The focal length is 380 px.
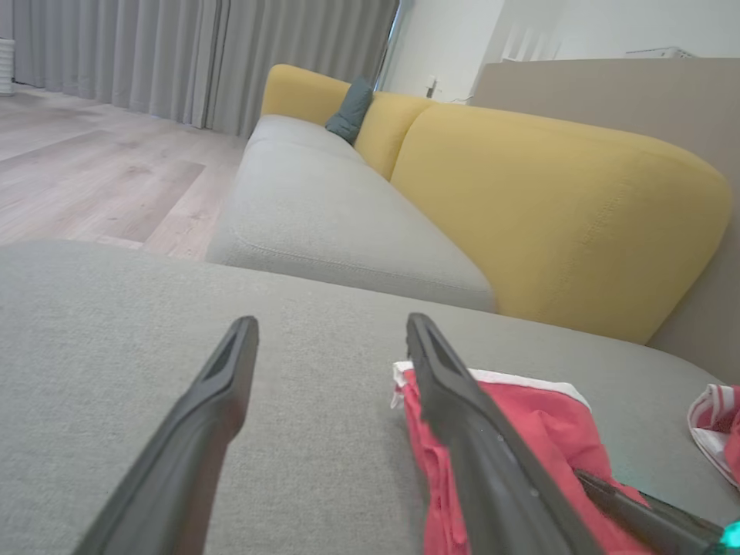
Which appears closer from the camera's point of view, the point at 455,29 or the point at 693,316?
the point at 693,316

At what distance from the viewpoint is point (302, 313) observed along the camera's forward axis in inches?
14.97

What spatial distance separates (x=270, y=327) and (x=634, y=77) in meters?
1.185

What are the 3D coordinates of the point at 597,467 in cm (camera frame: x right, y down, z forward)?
(15.4, 12.9, 26.1)

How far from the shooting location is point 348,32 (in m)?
3.375

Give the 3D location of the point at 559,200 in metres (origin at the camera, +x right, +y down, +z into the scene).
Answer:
(0.350, -0.144, 0.742)

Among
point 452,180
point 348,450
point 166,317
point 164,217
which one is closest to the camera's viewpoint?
point 348,450

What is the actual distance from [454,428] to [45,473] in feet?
0.720

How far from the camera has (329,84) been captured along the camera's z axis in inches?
103.44

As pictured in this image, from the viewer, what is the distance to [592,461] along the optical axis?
262 mm

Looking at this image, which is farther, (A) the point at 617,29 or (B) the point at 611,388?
(A) the point at 617,29

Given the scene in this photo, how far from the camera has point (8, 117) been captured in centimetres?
191.9

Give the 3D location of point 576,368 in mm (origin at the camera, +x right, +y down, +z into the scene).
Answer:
(240, 107, 456)

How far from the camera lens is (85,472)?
177 millimetres

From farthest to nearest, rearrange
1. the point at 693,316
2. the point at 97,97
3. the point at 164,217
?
1. the point at 97,97
2. the point at 164,217
3. the point at 693,316

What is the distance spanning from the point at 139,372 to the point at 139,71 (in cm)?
383.1

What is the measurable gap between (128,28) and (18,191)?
8.445 ft

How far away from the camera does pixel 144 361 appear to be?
0.256 m

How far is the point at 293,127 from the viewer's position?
82.49 inches

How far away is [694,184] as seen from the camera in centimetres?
67.4

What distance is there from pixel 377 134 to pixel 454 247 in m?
1.276

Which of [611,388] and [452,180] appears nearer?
[611,388]

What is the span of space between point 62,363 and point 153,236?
1.141 m
